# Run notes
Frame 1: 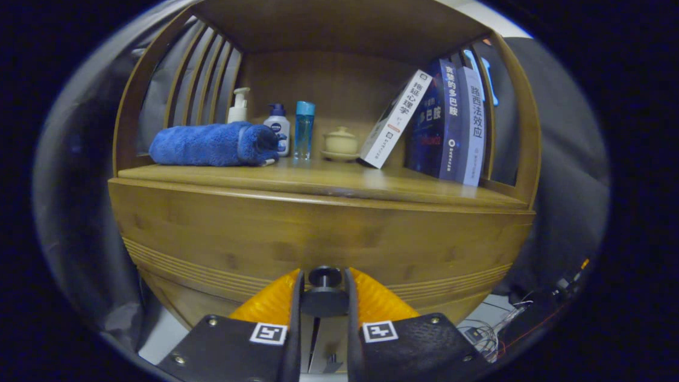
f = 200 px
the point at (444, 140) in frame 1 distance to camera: 287 millimetres
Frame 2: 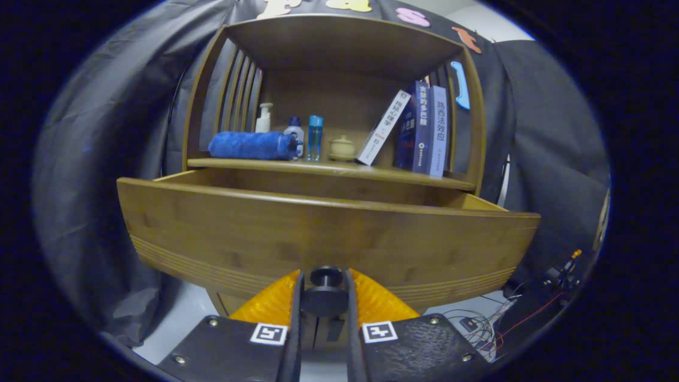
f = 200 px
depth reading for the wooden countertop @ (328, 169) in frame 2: 286 millimetres
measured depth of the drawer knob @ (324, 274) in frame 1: 135 millimetres
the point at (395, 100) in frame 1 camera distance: 379 millimetres
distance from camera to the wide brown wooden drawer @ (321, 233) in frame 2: 138 millimetres
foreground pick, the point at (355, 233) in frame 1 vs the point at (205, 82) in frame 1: the point at (355, 233) in frame 1
